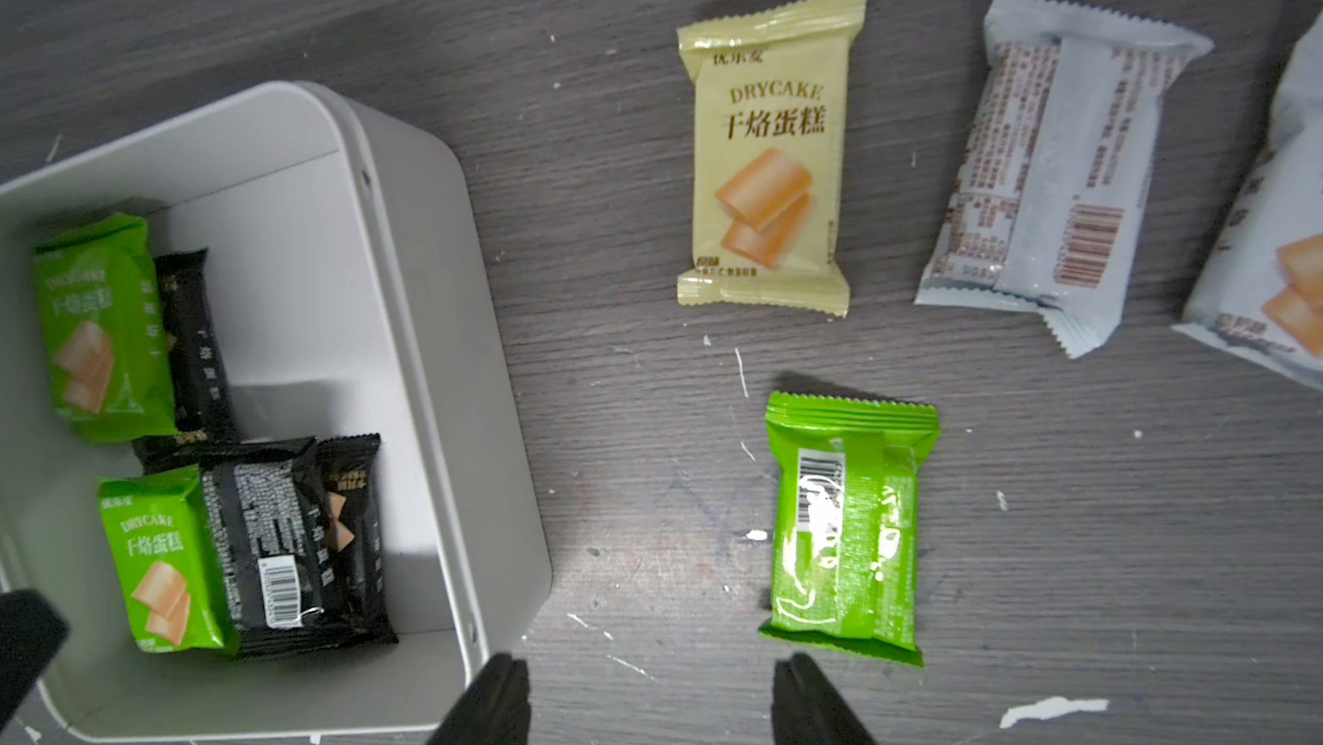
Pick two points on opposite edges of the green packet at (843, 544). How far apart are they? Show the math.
Real span ≈ 8.0 cm
Edges: (836, 648), (854, 399)
Apparent span = √((854 − 836)² + (648 − 399)²) = 250 px
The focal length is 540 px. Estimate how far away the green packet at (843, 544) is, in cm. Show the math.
Depth = focal length × real span ÷ apparent span = 540 × 8.0 ÷ 250 = 17.3 cm
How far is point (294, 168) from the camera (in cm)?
21.2
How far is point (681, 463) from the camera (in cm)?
20.1
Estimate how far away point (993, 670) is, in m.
0.189
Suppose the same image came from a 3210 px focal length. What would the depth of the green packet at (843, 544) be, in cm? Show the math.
Depth = focal length × real span ÷ apparent span = 3210 × 8.0 ÷ 250 = 102.7 cm
